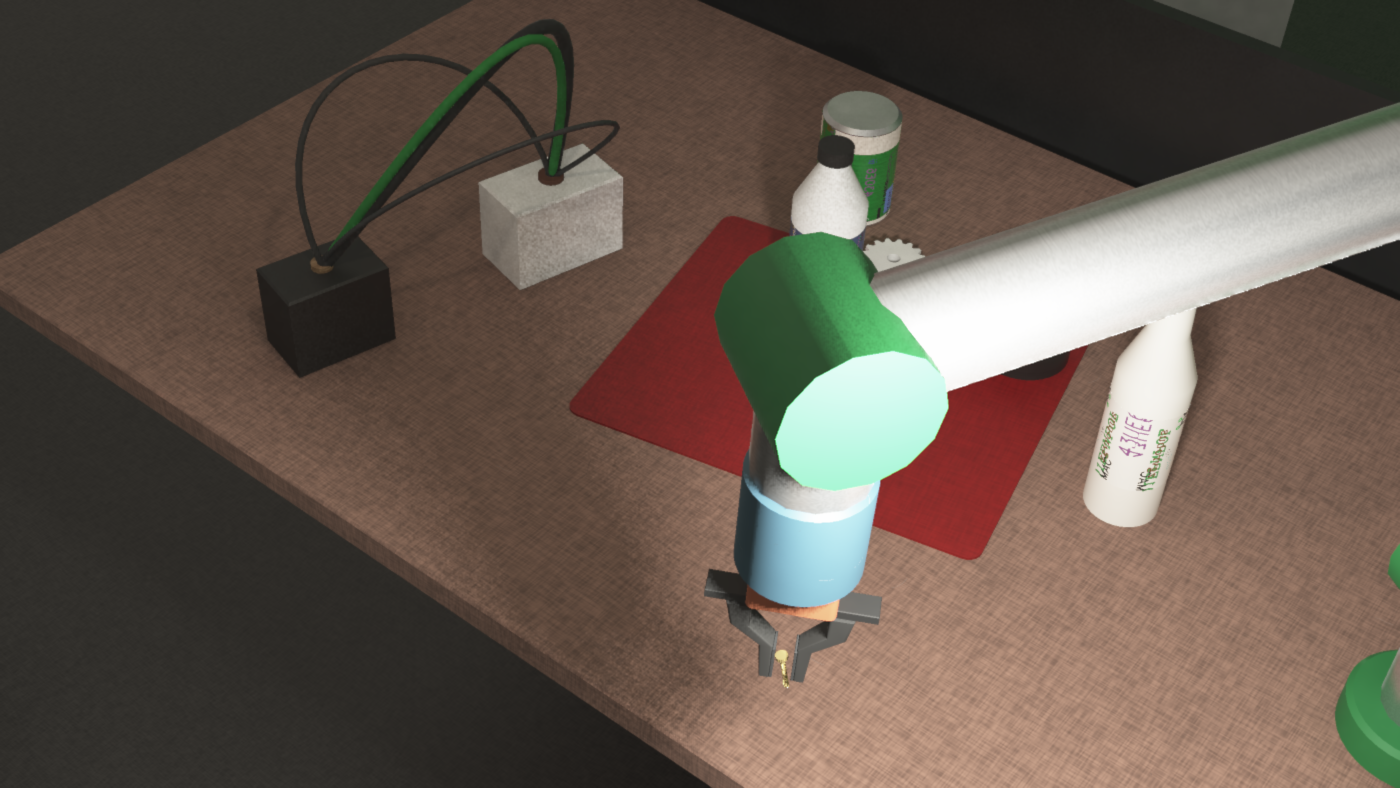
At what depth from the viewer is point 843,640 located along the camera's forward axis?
922mm

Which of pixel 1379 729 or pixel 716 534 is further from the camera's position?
pixel 716 534

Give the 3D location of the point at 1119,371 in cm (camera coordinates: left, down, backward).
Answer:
(-31.4, -1.7, -130.8)

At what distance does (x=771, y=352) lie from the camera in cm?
77.5

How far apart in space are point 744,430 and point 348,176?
51.3 centimetres

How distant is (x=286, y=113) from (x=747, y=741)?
89.0 centimetres

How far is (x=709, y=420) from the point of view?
4.766 ft

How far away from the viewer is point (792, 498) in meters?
0.83

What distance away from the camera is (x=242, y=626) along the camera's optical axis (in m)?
2.25

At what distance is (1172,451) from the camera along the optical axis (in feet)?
4.39

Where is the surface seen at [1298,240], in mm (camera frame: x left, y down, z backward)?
(-277, -71, -809)

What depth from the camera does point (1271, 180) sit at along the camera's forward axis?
2.648ft

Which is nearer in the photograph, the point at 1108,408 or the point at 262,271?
the point at 1108,408

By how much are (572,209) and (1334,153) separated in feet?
2.78

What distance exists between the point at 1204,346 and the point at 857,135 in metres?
0.36

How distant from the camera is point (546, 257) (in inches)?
61.76

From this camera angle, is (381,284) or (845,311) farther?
(381,284)
